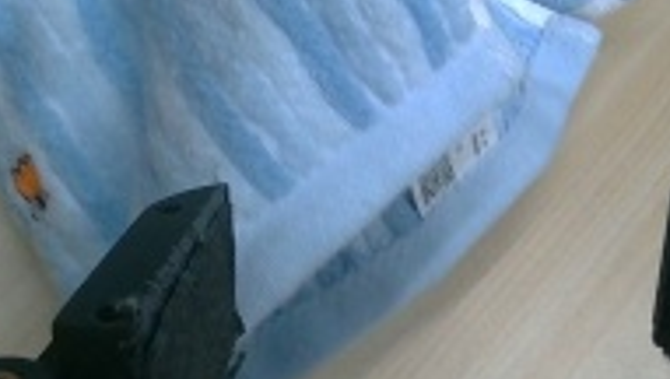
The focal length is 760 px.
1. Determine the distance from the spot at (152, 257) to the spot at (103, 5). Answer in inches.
Measured in 3D, the distance from the spot at (152, 257) to the spot at (103, 5) is 3.3 in.
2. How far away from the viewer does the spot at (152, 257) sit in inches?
Measured from the camera, the spot at (152, 257) is 3.1 in away.
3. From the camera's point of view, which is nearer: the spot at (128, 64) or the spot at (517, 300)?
In this photo, of the spot at (128, 64) and the spot at (517, 300), the one closer to the camera is the spot at (128, 64).
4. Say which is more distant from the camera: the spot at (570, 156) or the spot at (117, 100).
Between the spot at (117, 100) and the spot at (570, 156), the one that lies farther from the camera is the spot at (570, 156).
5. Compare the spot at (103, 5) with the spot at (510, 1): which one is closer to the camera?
Out of the spot at (103, 5) and the spot at (510, 1), closest to the camera is the spot at (103, 5).
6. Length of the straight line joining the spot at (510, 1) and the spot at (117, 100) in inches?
The direct distance between the spot at (510, 1) and the spot at (117, 100) works out to 4.1 in.
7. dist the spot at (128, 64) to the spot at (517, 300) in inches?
The spot at (517, 300) lies at a distance from the spot at (128, 64) of about 4.2 in.
